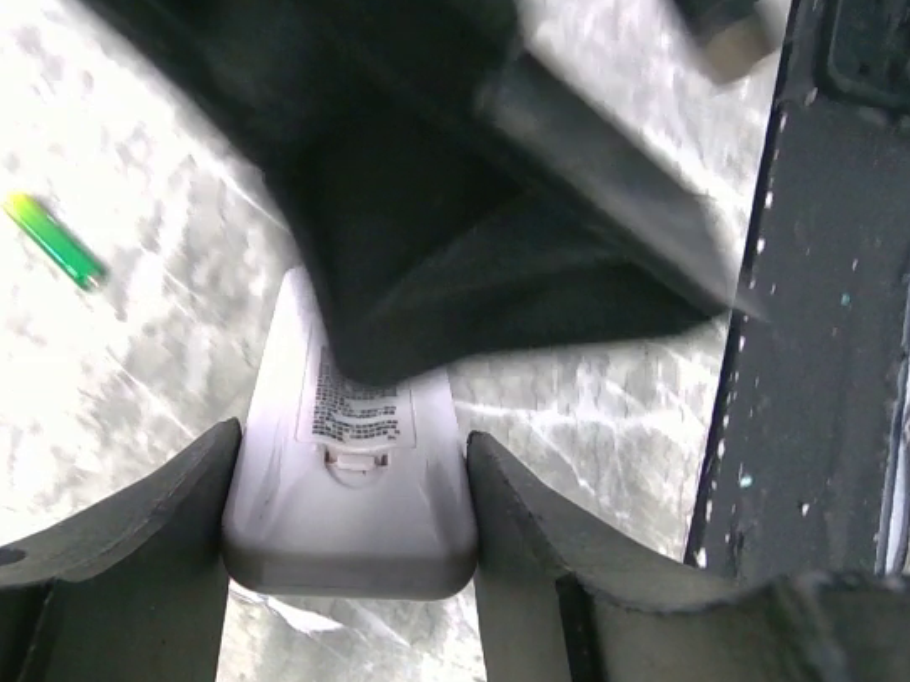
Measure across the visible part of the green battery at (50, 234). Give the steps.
Actual size ≈ 4.4 cm
Endpoints: (11, 195), (100, 284)
Apparent size = √((100 − 11)² + (284 − 195)²) = 126 px
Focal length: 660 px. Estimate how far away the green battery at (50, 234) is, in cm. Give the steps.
Distance from the camera = focal length × actual size / apparent size = 660 × 4.4 / 126 = 23.0 cm
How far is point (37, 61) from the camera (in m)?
0.254
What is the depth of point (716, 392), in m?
0.236
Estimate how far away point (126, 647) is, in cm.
8.0
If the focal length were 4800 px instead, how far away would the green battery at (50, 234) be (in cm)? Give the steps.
Distance from the camera = focal length × actual size / apparent size = 4800 × 4.4 / 126 = 167.6 cm
